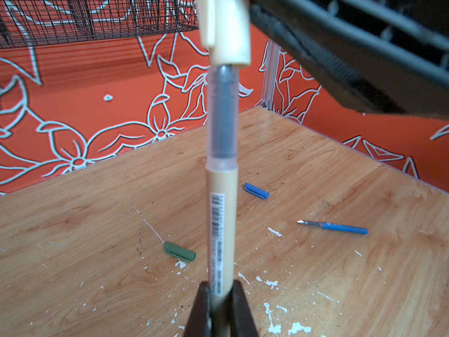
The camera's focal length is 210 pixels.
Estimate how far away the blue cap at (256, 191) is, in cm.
45.2
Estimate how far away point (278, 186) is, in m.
0.476
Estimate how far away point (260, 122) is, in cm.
71.4
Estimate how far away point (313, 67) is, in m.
0.079
